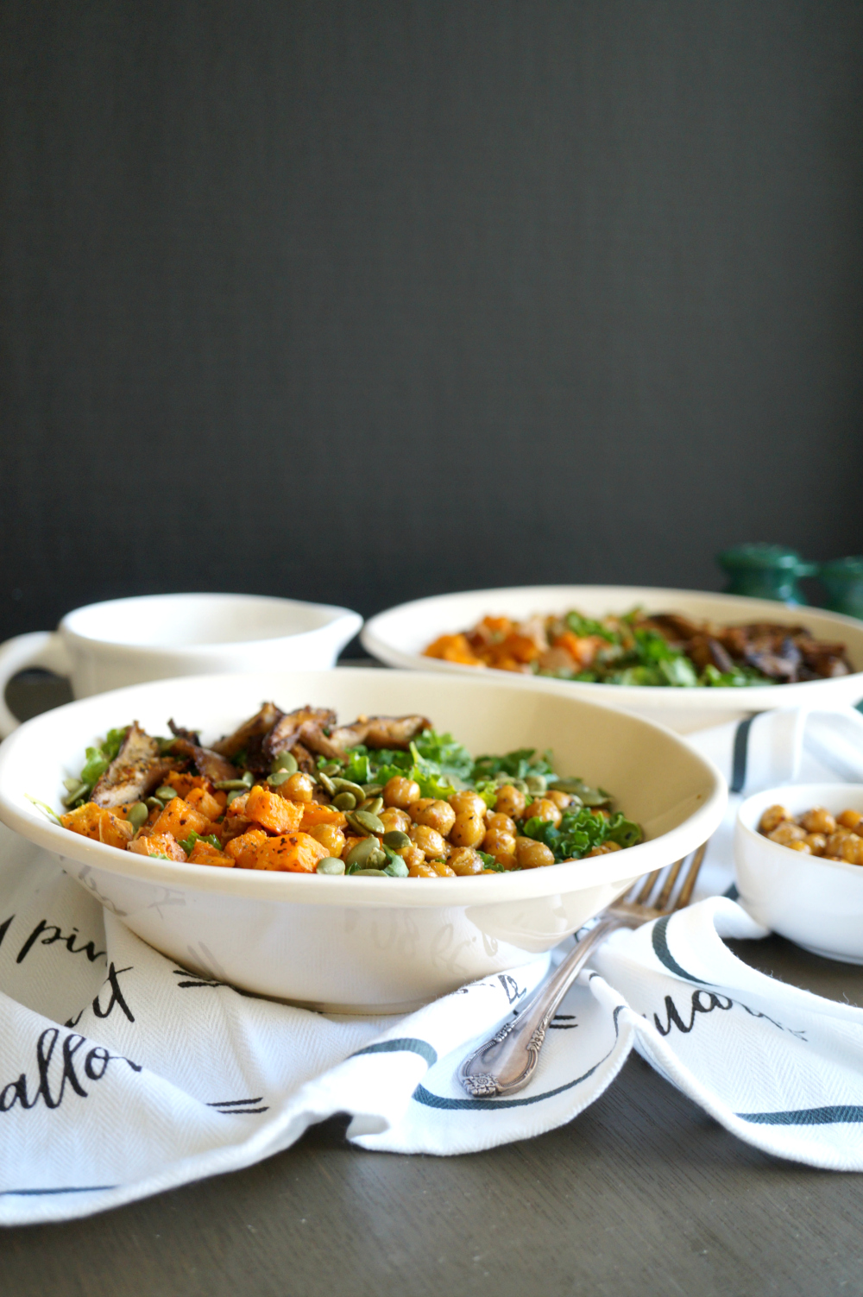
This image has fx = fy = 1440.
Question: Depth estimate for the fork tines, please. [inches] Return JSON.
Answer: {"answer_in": 18}

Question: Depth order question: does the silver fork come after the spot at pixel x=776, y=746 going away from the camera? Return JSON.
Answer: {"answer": false}

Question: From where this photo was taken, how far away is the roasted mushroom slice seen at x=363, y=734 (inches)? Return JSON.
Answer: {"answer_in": 19}

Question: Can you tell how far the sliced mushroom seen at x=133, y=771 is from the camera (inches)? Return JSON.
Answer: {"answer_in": 18}

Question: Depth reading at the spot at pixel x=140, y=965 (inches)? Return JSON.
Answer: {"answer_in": 15}

